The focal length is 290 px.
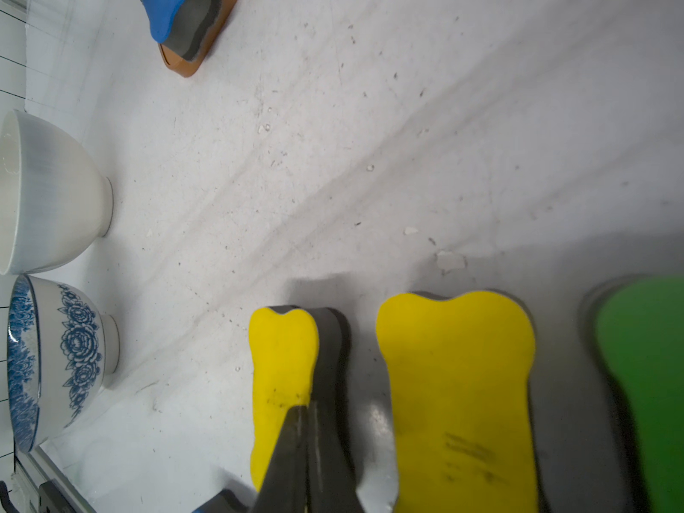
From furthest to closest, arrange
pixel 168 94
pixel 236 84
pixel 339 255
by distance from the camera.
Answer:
1. pixel 168 94
2. pixel 236 84
3. pixel 339 255

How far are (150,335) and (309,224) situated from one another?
15.7cm

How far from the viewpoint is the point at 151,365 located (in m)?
0.19

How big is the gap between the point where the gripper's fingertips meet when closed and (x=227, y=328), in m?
0.08

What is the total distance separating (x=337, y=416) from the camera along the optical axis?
0.382ft

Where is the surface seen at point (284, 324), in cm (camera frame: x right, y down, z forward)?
(-2.1, 2.3, 10.0)

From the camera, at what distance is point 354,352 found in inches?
4.46

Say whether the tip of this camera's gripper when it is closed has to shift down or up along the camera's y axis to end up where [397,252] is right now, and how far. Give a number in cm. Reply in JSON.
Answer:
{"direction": "up", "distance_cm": 5.2}

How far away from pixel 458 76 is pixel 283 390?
0.11 meters

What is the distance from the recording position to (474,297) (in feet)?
0.26

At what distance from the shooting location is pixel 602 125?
0.08 m

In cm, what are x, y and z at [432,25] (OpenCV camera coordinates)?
(3.0, -7.3, 10.2)

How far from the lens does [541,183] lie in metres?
0.09

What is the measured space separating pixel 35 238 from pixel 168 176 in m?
0.10

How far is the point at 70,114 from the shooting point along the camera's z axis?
0.30 metres

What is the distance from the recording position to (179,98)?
0.18 m

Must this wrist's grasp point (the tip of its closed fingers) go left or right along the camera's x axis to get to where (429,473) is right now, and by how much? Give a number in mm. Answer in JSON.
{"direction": "right", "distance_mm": 35}

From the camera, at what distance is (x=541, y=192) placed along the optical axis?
0.09 metres

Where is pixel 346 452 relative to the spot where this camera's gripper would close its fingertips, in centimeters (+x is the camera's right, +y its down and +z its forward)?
(1.3, 2.1, 1.9)

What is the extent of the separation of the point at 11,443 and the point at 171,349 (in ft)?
1.81

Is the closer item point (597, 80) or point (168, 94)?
point (597, 80)

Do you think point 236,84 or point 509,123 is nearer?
point 509,123

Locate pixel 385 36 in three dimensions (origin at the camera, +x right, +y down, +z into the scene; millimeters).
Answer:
(15, -77, 110)

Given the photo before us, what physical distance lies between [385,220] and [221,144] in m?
0.11

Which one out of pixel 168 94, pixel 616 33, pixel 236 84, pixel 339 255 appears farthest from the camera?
pixel 168 94

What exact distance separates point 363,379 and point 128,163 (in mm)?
243
